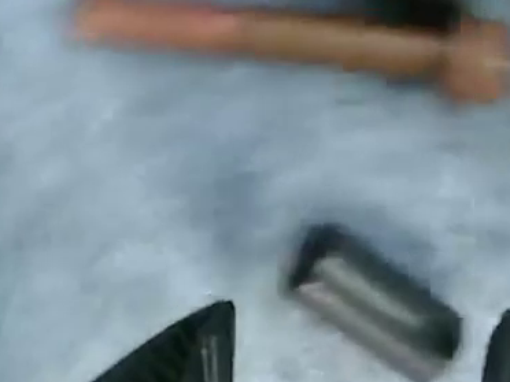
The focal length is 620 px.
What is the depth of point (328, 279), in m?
0.12
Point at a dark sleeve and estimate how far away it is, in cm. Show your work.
Position in the image: (373, 301)
Endpoints: (298, 249), (452, 358)
Size in the image = sqrt((452 - 298)^2 + (358 - 249)^2) = 189 px
Real size ≈ 3.9 cm
Distance = focal length * real size / size in the image = 620 * 3.9 / 189 = 12.8 cm
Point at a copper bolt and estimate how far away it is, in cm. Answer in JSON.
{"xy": [287, 36], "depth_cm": 11.1}
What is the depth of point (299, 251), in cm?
13.3
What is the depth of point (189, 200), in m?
0.13
